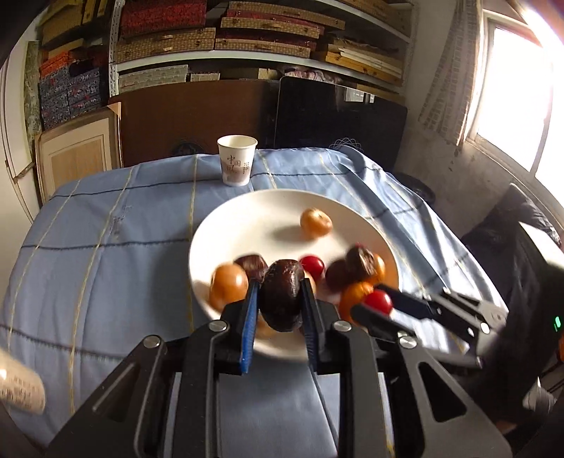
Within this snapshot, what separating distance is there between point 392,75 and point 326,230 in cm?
152.8

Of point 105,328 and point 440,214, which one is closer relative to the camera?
point 105,328

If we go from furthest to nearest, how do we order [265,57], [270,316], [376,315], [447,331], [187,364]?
[265,57], [447,331], [376,315], [270,316], [187,364]

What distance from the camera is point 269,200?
0.333m

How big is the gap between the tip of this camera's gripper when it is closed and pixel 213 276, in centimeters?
8.6

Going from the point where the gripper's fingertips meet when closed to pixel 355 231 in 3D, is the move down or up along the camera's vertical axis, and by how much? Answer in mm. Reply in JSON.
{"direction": "up", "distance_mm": 36}

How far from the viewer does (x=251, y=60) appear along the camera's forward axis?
37.27 inches

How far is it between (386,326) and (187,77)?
4.272ft

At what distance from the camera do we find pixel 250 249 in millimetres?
281

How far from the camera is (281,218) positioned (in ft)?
1.089

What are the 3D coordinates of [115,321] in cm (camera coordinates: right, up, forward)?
(-18.2, -10.0, 17.6)

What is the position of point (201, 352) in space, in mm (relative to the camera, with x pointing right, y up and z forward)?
(-26, -41, 62)

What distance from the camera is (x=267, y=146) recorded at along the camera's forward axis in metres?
1.214

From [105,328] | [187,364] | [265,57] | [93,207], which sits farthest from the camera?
[265,57]

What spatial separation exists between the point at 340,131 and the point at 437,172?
767 millimetres

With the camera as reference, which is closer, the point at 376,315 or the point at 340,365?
the point at 340,365

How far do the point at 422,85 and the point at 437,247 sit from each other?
57.96 inches

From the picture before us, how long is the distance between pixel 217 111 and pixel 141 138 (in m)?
0.440

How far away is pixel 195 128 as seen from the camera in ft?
3.332

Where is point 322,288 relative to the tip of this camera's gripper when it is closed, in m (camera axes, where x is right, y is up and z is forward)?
(0.050, -0.029, 0.111)

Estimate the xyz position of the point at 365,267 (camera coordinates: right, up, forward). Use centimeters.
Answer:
(8.9, -3.6, 21.0)

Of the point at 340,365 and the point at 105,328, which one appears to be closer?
the point at 340,365

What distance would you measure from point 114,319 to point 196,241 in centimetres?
13.9

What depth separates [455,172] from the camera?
3.452 feet

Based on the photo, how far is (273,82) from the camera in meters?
0.979

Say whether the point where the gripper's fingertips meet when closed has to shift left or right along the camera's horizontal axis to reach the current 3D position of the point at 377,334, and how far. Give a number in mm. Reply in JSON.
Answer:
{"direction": "right", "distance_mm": 67}

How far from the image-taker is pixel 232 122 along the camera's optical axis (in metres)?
1.061
